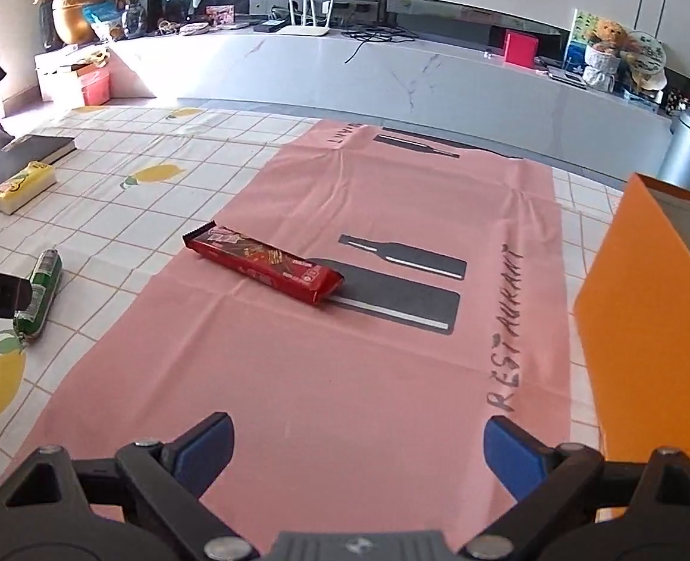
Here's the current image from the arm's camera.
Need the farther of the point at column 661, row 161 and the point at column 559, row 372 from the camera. The point at column 661, row 161
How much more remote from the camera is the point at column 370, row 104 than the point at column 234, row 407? ~142 centimeters
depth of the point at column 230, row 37 ~161 centimeters
